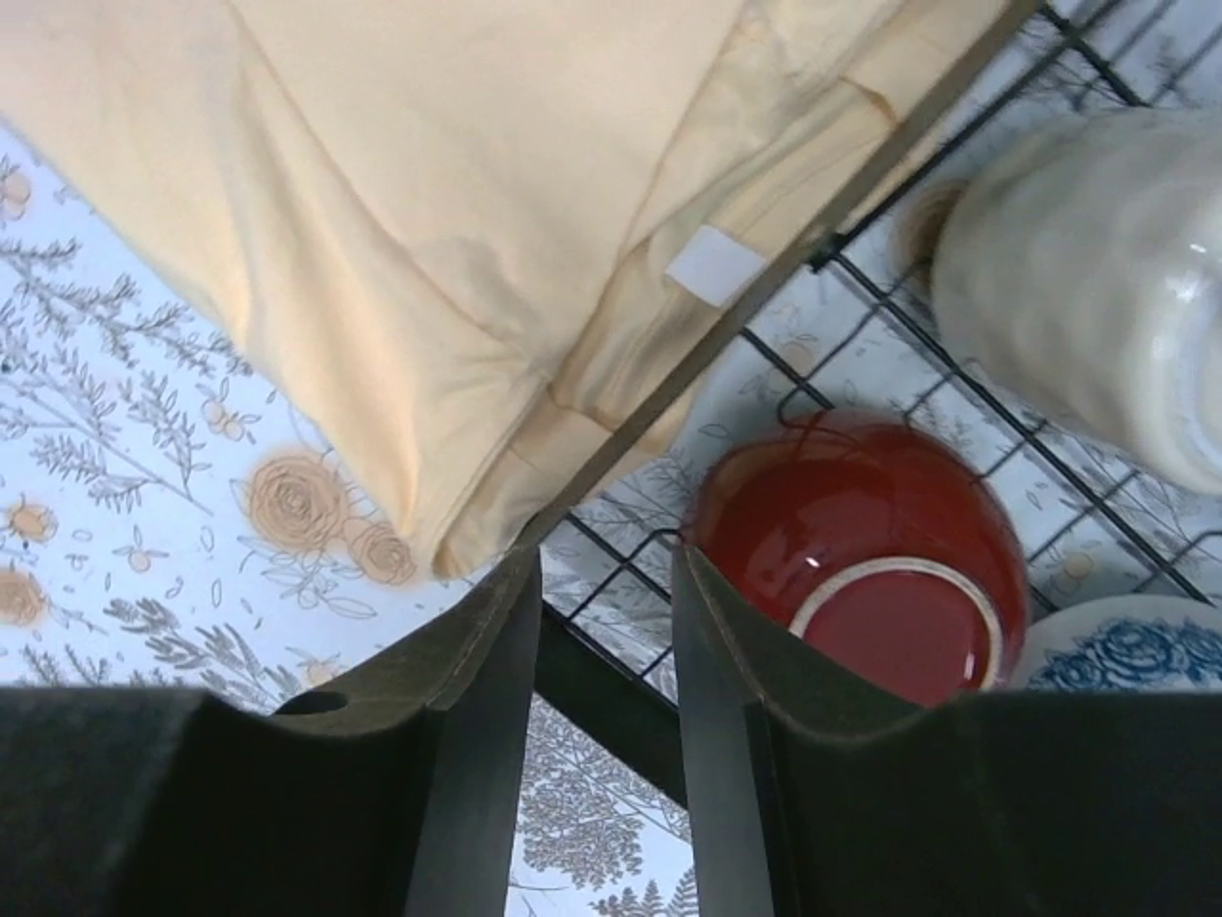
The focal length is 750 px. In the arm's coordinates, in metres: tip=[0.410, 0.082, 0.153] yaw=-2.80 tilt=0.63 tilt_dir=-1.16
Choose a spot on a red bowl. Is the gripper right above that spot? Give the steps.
Red bowl: at (850, 526)
Where the gripper would land: (623, 461)
Error right in the image ≈ 0.066 m
Error up in the image ≈ -0.013 m
Image right, in the arm's axes = (cos(yaw), sin(yaw)) = (cos(-2.80), sin(-2.80)) = (-0.942, -0.335)
Image up, in the arm's axes = (-sin(yaw), cos(yaw)) = (0.335, -0.942)
Move = error right * image right + error up * image up = 0.066 * (-0.942, -0.335) + (-0.013) * (0.335, -0.942) = (-0.067, -0.010) m
Target = tip + move = (0.410, 0.082) + (-0.067, -0.010) = (0.343, 0.072) m
Length of the move = sqrt((-0.067)^2 + (-0.010)^2) = 0.068 m
Lined up (within 0.02 m)? 0.068 >= 0.02, so no
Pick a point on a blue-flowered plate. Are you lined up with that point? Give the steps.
Blue-flowered plate: at (1127, 640)
Where the gripper would land: (623, 461)
Error right in the image ≈ 0.169 m
Error up in the image ≈ -0.061 m
Image right, in the arm's axes = (cos(yaw), sin(yaw)) = (cos(-2.80), sin(-2.80)) = (-0.942, -0.335)
Image up, in the arm's axes = (-sin(yaw), cos(yaw)) = (0.335, -0.942)
Move = error right * image right + error up * image up = 0.169 * (-0.942, -0.335) + (-0.061) * (0.335, -0.942) = (-0.180, 0.001) m
Target = tip + move = (0.410, 0.082) + (-0.180, 0.001) = (0.230, 0.083) m
Length of the move = sqrt((-0.180)^2 + 0.001^2) = 0.180 m
Lined up (within 0.02 m)? 0.180 >= 0.02, so no
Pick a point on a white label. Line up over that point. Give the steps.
White label: at (715, 266)
Where the gripper would land: (623, 461)
Error right in the image ≈ 0.030 m
Error up in the image ≈ 0.060 m
Image right, in the arm's axes = (cos(yaw), sin(yaw)) = (cos(-2.80), sin(-2.80)) = (-0.942, -0.335)
Image up, in the arm's axes = (-sin(yaw), cos(yaw)) = (0.335, -0.942)
Move = error right * image right + error up * image up = 0.030 * (-0.942, -0.335) + 0.060 * (0.335, -0.942) = (-0.008, -0.067) m
Target = tip + move = (0.410, 0.082) + (-0.008, -0.067) = (0.402, 0.015) m
Length of the move = sqrt((-0.008)^2 + (-0.067)^2) = 0.067 m
Lined up to begin with (within 0.02 m)? 0.067 >= 0.02, so no
